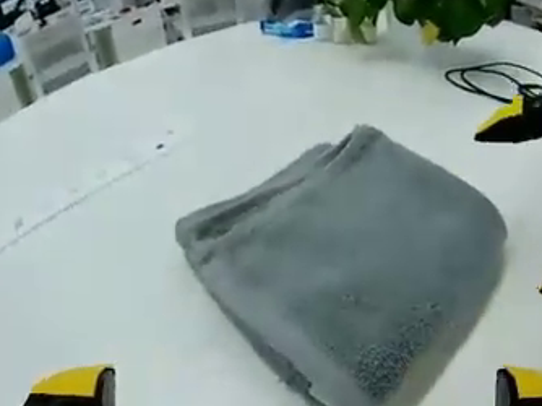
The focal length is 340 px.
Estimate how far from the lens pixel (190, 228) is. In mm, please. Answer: Close to 240 mm.
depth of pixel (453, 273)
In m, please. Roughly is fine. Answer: 0.18 m from the camera.
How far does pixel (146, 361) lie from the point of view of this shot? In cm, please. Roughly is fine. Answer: Maybe 20 cm.
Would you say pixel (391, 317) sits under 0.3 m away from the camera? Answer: Yes.
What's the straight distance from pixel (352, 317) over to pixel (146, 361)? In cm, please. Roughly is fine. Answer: Somewhere around 14 cm.
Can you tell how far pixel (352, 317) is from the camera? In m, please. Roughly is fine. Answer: Somewhere near 0.17 m.
